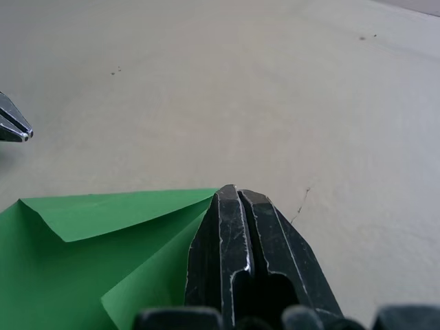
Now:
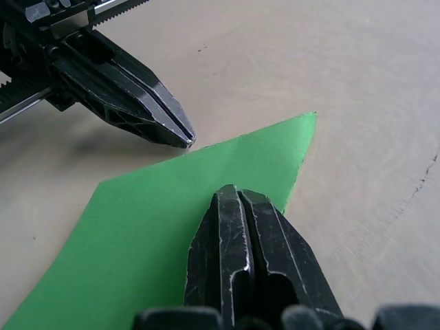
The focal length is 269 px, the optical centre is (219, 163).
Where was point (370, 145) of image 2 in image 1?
hidden
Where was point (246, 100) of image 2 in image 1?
[149, 135]
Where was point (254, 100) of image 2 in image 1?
[157, 137]
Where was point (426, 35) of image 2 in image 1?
[314, 86]
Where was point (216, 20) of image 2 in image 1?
[134, 41]
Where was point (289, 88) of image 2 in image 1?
[192, 127]
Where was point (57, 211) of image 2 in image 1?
out of view
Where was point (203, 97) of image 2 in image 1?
[108, 129]
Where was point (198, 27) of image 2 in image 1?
[115, 45]
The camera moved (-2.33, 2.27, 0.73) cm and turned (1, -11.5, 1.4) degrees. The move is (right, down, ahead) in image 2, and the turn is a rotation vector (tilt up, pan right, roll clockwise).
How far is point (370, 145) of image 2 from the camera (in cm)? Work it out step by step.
Same point in image 1: hidden, so can't triangulate
Depth by eye ~ 11.0 cm
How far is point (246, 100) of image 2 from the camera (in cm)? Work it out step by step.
Same point in image 1: (149, 135)
Lens distortion: small
Without the rotation = (149, 135) rotated by (-1, 11.5, -1.4) degrees = (204, 142)
Parallax in x = 204 - 246 = -42 px
Pixels from centre = 204 - 219 = -15 px
Depth = (focal length * move right - pixels from centre * move ahead) / parallax = (269 * (-2.33) - (-15) * 0.73) / (-42) = (-626.77 - (-10.95)) / (-42) = -615.82 / (-42) = 14.7 cm
